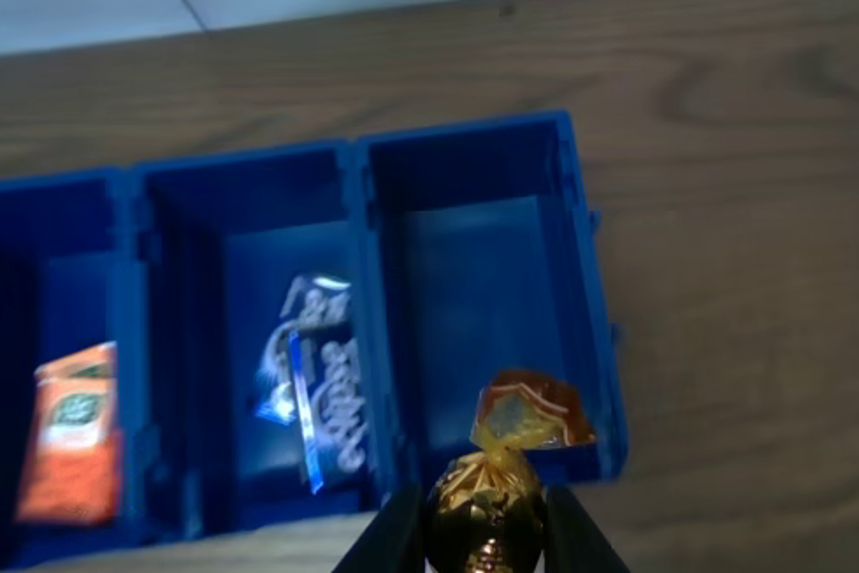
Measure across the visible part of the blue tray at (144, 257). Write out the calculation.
Real span ~ 17.1 cm
Opposite edges: (237, 153), (284, 519)
Span in the image = sqrt((284 - 237)**2 + (519 - 153)**2) = 369 px
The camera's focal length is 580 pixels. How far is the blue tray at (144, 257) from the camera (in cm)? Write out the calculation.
Depth = focal length * real span / span in the image = 580 * 17.1 / 369 = 26.9 cm
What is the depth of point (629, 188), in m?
0.344
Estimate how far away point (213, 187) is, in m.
0.272
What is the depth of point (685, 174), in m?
0.347
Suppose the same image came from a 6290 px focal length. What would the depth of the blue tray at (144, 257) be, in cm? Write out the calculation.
Depth = focal length * real span / span in the image = 6290 * 17.1 / 369 = 291.5 cm
